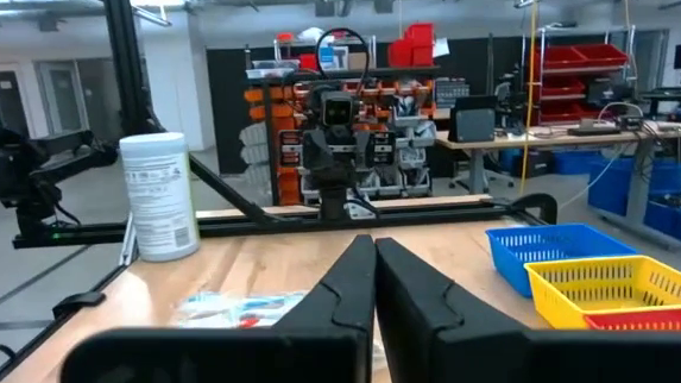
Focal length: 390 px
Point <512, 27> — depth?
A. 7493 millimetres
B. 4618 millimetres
B
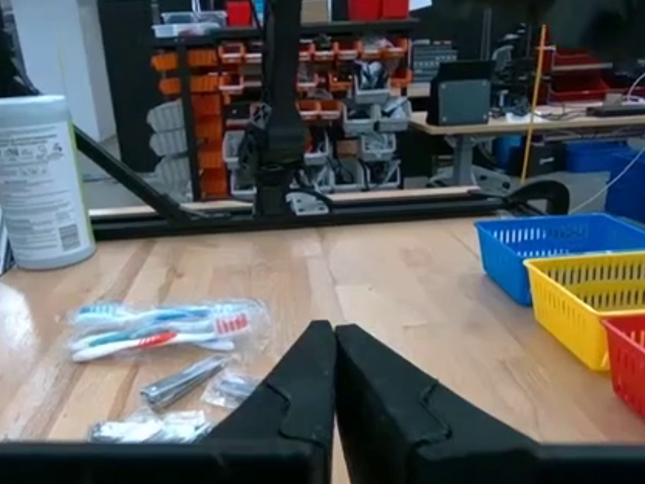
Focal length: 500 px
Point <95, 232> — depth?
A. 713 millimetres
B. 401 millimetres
A
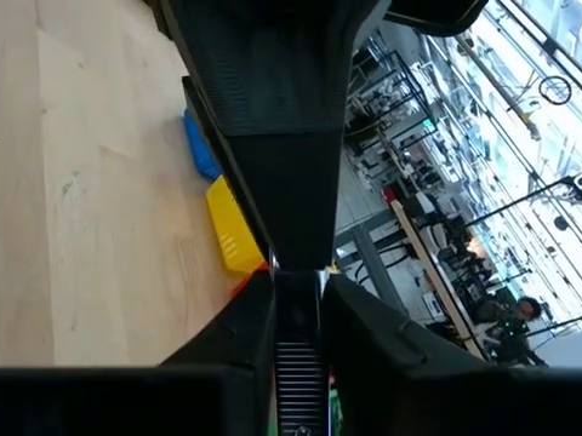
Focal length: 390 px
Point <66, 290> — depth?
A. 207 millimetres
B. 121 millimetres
A
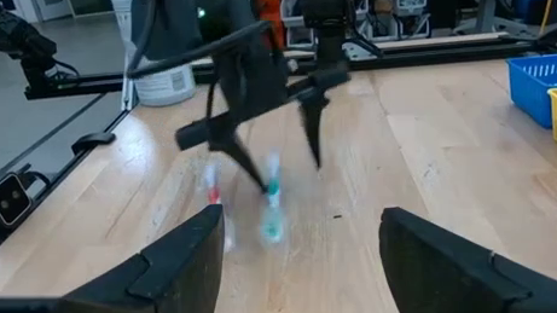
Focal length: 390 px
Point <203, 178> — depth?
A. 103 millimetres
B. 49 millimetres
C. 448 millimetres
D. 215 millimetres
C
